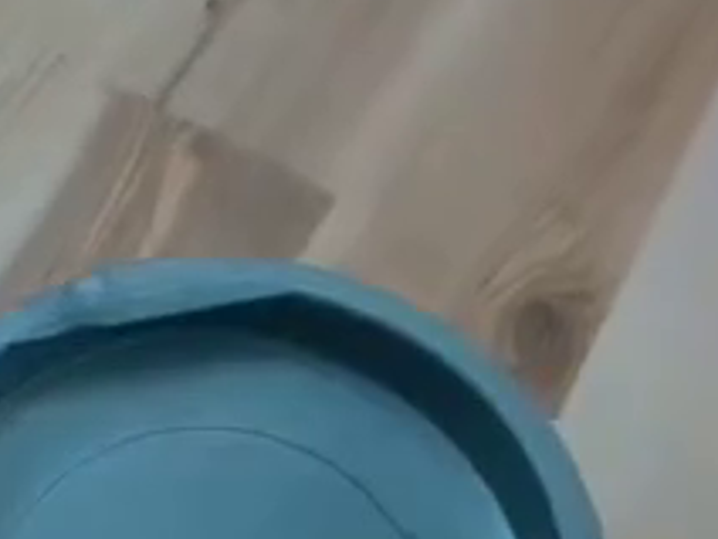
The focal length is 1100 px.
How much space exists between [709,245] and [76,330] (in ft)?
0.428

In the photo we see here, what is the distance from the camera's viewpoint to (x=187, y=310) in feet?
0.285

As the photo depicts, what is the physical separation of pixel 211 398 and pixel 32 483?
0.016 m

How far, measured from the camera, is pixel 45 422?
0.085 m

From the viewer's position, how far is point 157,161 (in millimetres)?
174

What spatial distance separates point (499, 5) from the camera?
0.206 metres

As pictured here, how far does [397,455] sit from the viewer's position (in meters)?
0.092

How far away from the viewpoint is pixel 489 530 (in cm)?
9.1

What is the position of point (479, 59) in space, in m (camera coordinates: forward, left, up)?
(0.199, -0.018, 0.035)

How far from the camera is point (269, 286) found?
88 millimetres

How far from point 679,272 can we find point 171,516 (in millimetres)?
119

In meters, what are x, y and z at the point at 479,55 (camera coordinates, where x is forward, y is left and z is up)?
(0.200, -0.018, 0.035)

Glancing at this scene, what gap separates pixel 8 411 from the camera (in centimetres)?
8.4

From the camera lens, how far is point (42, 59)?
0.179 metres

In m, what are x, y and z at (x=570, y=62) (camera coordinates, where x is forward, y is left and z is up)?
(0.203, -0.033, 0.034)
